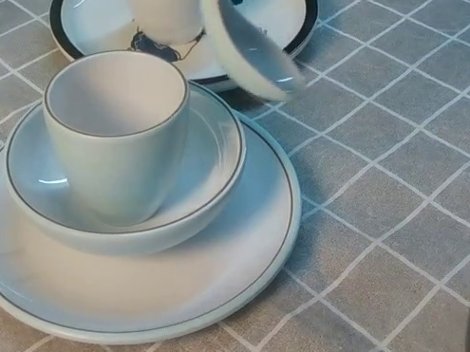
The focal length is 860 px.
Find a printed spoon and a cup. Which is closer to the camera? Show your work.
Printed spoon: at (250, 66), depth ≈ 35.7 cm
Cup: at (115, 101), depth ≈ 45.5 cm
Compare the depths: 35.7 < 45.5
Closer to the camera: printed spoon
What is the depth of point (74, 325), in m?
0.41
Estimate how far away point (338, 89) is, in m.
0.57
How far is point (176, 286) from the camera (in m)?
0.44
